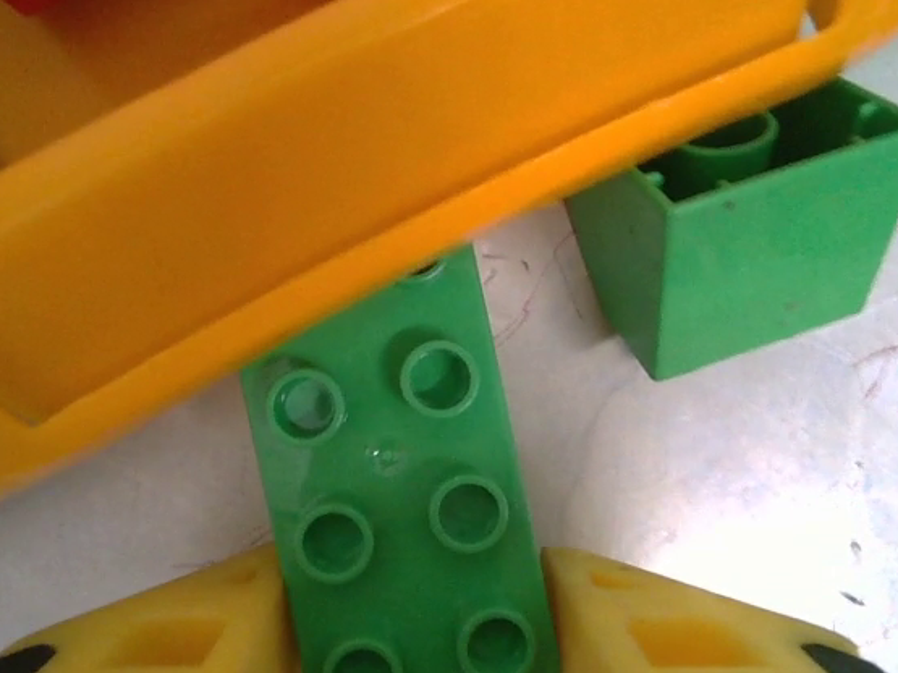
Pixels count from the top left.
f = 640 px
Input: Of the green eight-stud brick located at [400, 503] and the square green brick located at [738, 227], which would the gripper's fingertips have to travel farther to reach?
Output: the square green brick
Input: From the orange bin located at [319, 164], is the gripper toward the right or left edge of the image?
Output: right
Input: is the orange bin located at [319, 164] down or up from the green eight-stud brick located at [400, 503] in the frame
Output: up
